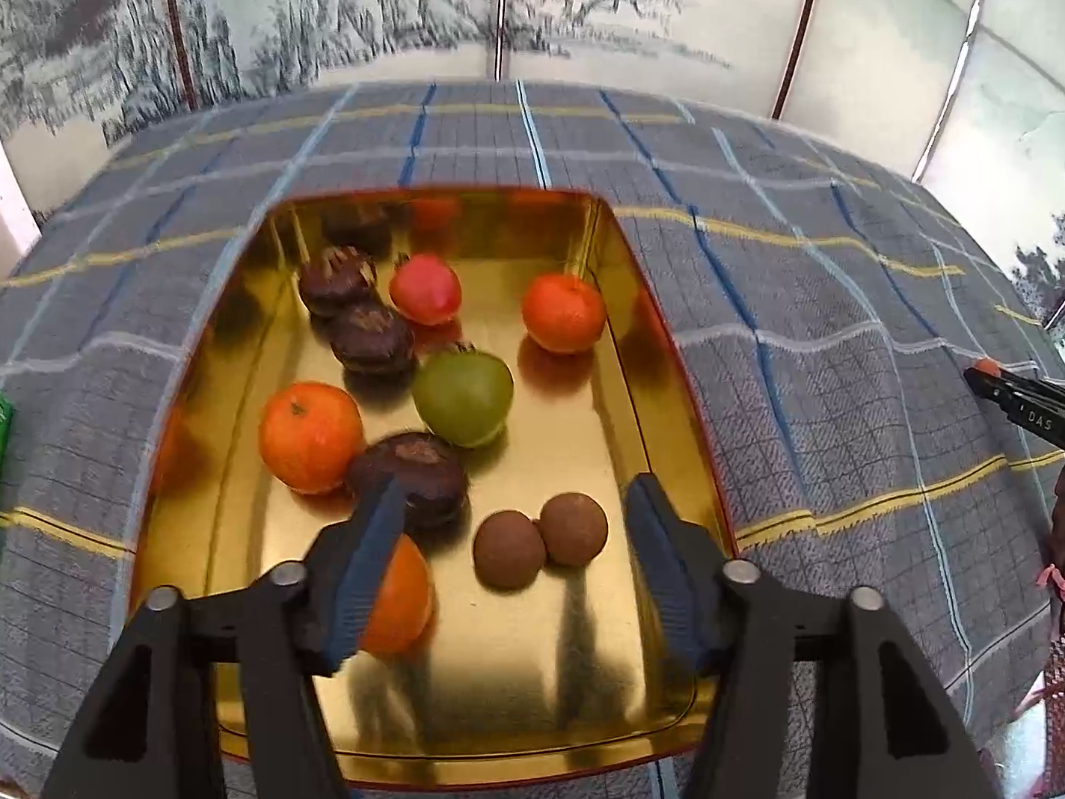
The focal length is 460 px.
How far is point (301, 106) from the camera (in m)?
0.441
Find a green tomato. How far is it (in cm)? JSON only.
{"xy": [463, 391], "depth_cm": 16.5}
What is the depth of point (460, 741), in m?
0.112
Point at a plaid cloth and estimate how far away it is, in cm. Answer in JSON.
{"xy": [828, 307], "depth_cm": 26.0}
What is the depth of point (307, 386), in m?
0.157
